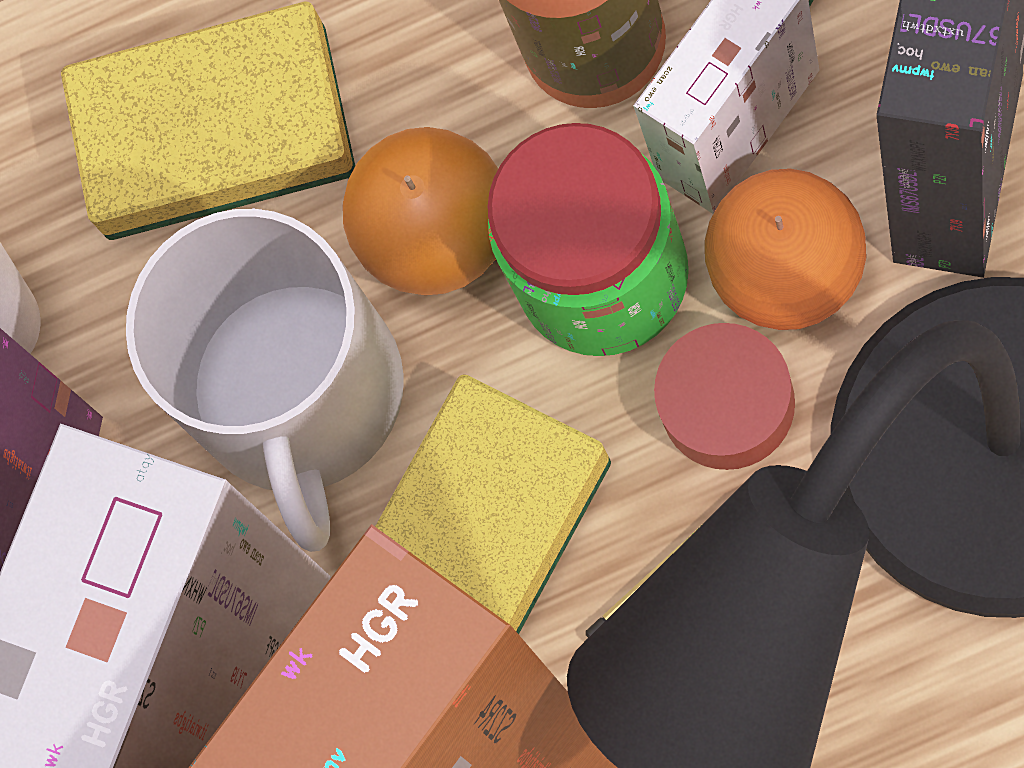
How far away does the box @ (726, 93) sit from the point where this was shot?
113.3 cm.
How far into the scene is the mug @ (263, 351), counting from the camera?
122.3 cm.
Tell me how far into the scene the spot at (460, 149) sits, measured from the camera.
118.1 cm.
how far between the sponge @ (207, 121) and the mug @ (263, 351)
9.6 cm.
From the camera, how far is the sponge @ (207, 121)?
122.8 cm.
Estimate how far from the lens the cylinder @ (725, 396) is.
116.8 cm.
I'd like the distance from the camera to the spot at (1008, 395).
105.6 cm.
